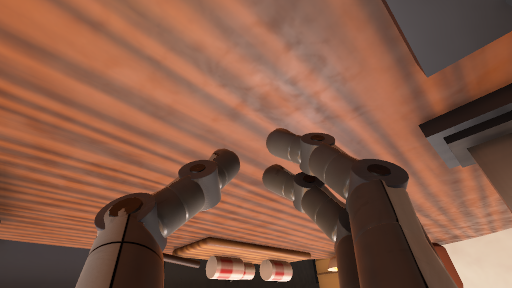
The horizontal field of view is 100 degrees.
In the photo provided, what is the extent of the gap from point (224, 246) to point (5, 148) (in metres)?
0.637

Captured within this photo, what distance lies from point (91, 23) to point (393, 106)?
1.051 ft

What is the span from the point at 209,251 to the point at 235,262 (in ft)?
0.523

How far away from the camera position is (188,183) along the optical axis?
9.5 cm

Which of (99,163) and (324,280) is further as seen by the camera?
(324,280)

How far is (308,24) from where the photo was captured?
184 mm

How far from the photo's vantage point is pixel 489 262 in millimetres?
2643

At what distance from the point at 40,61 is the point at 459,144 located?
47.7cm

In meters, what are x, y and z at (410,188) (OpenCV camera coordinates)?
(0.338, 0.097, 0.475)

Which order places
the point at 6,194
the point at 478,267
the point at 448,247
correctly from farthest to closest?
the point at 448,247 > the point at 478,267 > the point at 6,194

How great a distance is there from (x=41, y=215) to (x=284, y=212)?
60.5cm

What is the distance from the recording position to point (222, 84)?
0.232 metres

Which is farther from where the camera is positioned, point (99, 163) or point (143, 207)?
point (99, 163)

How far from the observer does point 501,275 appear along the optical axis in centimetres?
254.1

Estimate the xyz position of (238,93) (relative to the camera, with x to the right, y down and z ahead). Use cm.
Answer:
(-2.0, -5.6, 24.2)

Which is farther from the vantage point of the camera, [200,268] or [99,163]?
[200,268]

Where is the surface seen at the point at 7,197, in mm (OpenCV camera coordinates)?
(-507, 109, 444)

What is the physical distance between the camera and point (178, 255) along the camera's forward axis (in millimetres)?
874

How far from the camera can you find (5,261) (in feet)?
3.736

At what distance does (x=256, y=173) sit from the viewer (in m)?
0.396

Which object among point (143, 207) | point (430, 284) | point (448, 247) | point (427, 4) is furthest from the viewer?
point (448, 247)

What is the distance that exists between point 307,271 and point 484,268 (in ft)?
7.215

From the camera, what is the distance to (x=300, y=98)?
25.2cm
